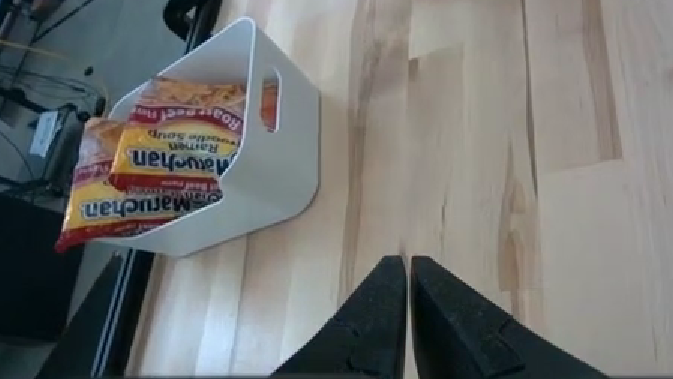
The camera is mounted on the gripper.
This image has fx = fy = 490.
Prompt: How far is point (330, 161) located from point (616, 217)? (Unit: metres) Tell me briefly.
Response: The real-world distance between point (330, 161) and point (616, 217) is approximately 0.20 metres.

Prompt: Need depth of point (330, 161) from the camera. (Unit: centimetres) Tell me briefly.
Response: The distance between the lens and point (330, 161) is 37 centimetres.

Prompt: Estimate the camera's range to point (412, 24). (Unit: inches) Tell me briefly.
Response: Looking through the camera, point (412, 24) is about 15 inches away.

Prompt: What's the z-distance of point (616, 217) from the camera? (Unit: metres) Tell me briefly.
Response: Relative to the camera, point (616, 217) sits at a depth of 0.23 metres.

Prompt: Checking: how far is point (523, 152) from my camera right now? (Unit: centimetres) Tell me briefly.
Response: Looking through the camera, point (523, 152) is about 27 centimetres away.

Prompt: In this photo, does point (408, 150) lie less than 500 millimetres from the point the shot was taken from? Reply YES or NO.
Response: YES

